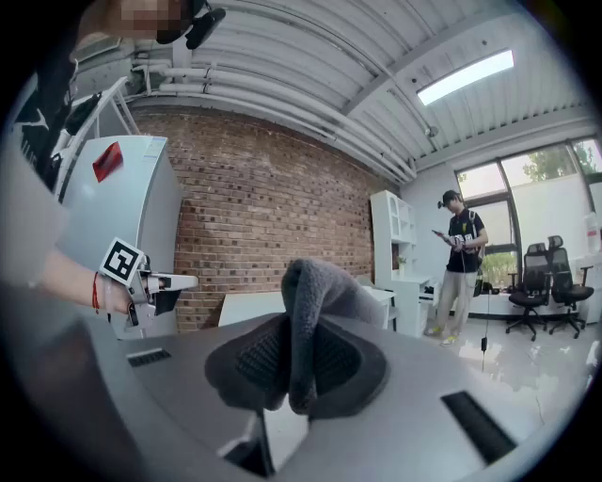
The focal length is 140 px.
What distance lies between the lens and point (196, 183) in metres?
0.947

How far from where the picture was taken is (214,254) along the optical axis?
3.236ft

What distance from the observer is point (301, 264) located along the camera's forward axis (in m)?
0.096

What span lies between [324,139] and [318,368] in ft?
7.249

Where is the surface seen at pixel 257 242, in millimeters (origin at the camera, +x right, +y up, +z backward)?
(-391, -1, -1157)

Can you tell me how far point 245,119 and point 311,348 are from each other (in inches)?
74.76

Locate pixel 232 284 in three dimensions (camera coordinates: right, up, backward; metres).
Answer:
(-0.561, -0.336, -1.028)

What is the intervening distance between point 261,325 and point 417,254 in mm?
3070

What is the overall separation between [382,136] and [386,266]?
207.3 cm

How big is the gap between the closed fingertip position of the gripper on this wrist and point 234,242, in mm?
1108

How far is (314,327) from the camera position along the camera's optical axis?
3.23 inches

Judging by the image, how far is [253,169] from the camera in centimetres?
119.1

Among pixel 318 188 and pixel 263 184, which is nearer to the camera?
pixel 263 184

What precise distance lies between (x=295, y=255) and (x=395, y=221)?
1.465 metres

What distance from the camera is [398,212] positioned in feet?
5.807

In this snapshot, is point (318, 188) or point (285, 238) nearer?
point (285, 238)

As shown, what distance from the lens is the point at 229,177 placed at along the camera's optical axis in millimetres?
1082

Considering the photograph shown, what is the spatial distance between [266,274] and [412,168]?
3202mm

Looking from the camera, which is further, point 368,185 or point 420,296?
point 368,185

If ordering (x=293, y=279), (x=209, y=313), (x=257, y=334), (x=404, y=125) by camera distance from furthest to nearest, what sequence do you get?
(x=404, y=125) → (x=209, y=313) → (x=293, y=279) → (x=257, y=334)

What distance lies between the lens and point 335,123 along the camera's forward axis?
1500mm

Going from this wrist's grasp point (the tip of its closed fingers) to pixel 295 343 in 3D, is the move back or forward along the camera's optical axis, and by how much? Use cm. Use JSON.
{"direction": "back", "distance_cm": 2.2}

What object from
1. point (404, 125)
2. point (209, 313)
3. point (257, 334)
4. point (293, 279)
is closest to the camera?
point (257, 334)

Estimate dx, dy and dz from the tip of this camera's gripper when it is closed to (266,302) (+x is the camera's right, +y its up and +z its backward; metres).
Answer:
(-0.240, -0.349, -0.778)

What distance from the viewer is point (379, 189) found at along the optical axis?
220.7 cm

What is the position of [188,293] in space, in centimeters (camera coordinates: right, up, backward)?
(-86.8, -38.4, -86.1)

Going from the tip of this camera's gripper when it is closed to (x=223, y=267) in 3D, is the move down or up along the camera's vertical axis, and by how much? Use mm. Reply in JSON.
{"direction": "down", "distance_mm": 146}
